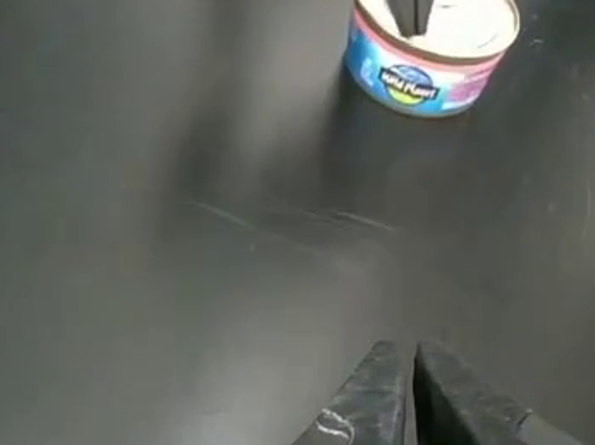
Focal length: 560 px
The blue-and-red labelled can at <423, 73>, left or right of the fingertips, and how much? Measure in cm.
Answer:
The lateral move that lines the hand up with the blue-and-red labelled can at <423, 73> is 1.8 centimetres to the right.
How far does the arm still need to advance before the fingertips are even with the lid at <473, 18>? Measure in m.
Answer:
The approach depth from the fingertips to the lid at <473, 18> is about 0.205 metres.
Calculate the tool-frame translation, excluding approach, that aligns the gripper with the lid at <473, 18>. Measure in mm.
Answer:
To center the lid at <473, 18> on the tool axis, the gripper moves 43 millimetres to the right and 77 millimetres up.
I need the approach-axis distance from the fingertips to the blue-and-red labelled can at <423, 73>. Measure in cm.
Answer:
Along the tool axis, the blue-and-red labelled can at <423, 73> sits beyond the tool tip by 19.3 centimetres.
